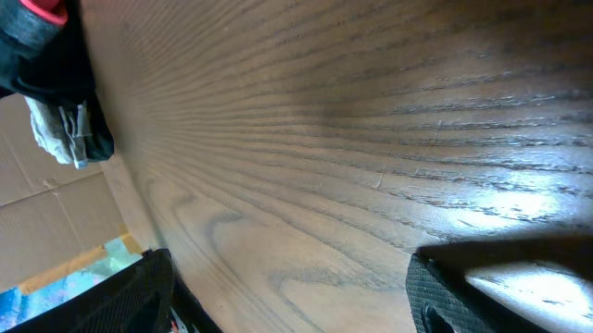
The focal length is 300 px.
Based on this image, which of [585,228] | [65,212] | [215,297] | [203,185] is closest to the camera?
[585,228]

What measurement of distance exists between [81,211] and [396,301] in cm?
102.3

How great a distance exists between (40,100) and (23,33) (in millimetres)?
115

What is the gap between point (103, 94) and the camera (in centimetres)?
42.3

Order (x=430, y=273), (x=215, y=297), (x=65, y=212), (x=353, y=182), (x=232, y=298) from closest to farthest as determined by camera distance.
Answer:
(x=430, y=273) < (x=353, y=182) < (x=232, y=298) < (x=215, y=297) < (x=65, y=212)

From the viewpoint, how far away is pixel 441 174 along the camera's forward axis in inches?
3.07

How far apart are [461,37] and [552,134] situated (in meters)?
0.026

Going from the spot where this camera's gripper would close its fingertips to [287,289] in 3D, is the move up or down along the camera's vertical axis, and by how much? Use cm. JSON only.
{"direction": "down", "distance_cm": 3.8}

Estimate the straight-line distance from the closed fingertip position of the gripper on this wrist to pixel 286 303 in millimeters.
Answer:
104

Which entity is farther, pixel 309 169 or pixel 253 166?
pixel 253 166

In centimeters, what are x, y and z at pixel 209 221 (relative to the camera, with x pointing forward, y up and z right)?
(24.7, -4.7, -6.9)

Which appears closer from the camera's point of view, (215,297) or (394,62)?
(394,62)

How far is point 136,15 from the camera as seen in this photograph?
0.684ft

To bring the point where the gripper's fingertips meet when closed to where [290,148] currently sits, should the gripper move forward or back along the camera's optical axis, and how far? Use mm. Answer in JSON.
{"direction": "forward", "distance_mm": 30}

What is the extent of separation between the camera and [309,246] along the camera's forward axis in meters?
0.141

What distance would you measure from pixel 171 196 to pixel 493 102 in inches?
12.25

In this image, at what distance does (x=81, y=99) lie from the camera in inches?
18.09

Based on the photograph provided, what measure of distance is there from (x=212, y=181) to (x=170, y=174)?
0.105 meters

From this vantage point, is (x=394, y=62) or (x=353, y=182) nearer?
(x=394, y=62)

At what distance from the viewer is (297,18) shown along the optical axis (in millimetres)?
97

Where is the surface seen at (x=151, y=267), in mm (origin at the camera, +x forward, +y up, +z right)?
(79, -27, -37)

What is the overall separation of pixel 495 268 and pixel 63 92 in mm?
548

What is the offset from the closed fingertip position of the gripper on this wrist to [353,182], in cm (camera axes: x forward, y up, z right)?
(0.9, 2.9, 2.1)

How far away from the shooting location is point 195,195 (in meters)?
0.249

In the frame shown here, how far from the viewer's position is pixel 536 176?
0.062 metres

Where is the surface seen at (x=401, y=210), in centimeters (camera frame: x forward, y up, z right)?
(9.2, -1.4, 3.3)

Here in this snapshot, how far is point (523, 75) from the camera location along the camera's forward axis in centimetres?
5.8
